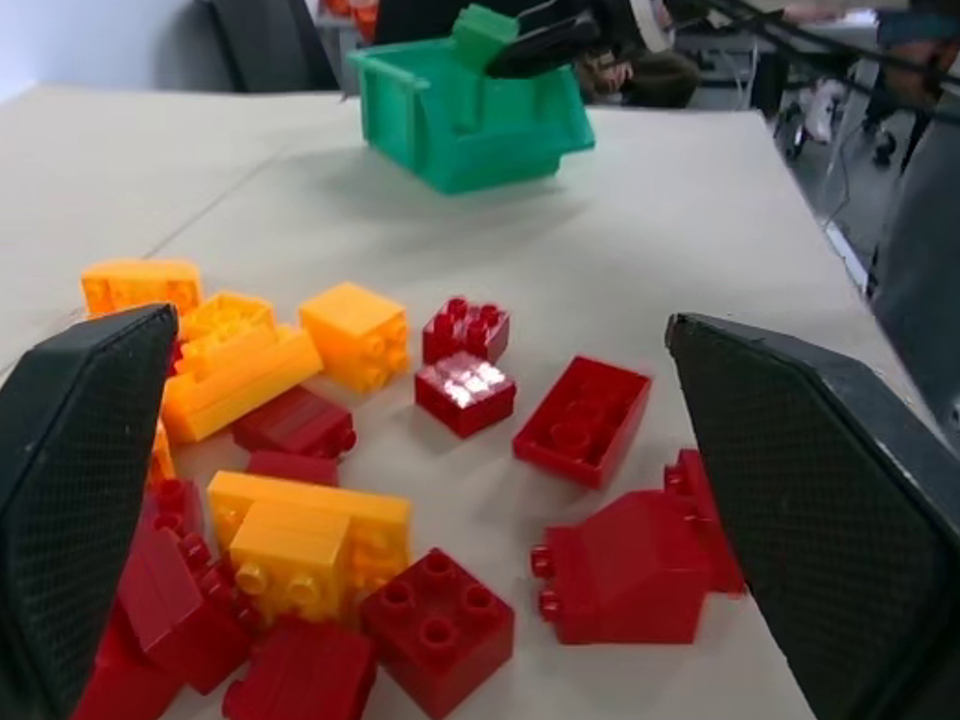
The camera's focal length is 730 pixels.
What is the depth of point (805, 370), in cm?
7.5
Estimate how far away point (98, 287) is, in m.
0.36
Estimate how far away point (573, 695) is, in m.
0.20
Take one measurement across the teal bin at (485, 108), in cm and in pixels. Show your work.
Real size ≈ 17.7 cm
Edges: (365, 128), (578, 94)
Apparent size = √((578 - 365)² + (128 - 94)²) = 216 px
